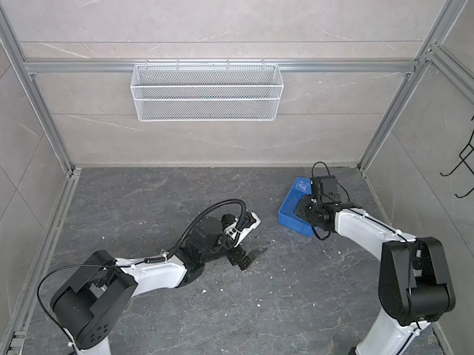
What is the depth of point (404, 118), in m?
1.049
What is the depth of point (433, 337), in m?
0.835
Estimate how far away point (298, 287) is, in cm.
92.1
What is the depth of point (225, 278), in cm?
93.5
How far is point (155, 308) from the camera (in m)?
0.879
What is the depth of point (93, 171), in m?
1.222
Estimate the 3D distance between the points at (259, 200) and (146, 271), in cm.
66.6
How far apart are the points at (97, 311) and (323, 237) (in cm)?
59.0
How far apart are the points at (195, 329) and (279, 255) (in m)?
0.349
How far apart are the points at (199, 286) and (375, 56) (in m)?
0.876
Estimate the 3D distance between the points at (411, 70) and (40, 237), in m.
1.325
